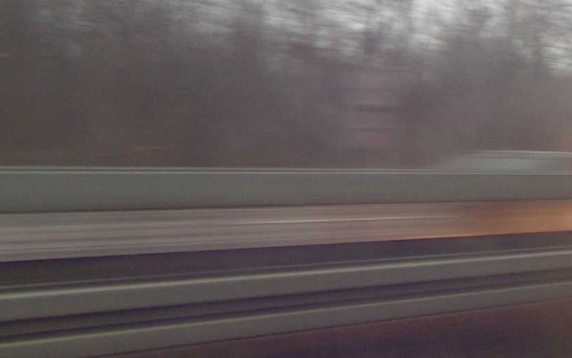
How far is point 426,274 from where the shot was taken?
13.2 ft

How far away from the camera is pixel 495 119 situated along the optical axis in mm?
37957

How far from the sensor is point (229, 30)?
97.2 ft

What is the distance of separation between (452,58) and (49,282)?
170ft

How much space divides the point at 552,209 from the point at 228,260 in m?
2.68

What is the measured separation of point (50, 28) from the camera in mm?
3052

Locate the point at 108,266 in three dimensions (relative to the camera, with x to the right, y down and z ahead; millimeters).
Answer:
(-886, 422, 3592)

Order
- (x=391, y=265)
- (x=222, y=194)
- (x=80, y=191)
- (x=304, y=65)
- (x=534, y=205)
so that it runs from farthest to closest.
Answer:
(x=304, y=65)
(x=534, y=205)
(x=391, y=265)
(x=222, y=194)
(x=80, y=191)

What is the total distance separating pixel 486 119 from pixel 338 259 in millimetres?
35387

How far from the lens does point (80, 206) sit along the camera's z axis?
3283 millimetres

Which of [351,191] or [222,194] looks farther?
[351,191]

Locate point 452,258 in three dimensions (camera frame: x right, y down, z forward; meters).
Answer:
(1.03, 0.47, 4.13)

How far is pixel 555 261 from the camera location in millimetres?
4393

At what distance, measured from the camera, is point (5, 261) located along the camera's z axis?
3744mm

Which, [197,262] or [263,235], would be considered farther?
[263,235]

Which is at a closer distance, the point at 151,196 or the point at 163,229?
the point at 151,196

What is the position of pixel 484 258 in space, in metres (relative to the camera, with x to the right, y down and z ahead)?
(1.22, 0.47, 4.09)

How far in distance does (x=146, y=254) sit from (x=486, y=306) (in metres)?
2.40

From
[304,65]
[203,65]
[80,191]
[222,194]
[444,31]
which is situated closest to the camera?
[80,191]

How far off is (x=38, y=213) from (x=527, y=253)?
3067 mm

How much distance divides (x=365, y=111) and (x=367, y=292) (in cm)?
1759

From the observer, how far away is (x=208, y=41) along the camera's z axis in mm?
30555

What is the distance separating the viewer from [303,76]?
104ft
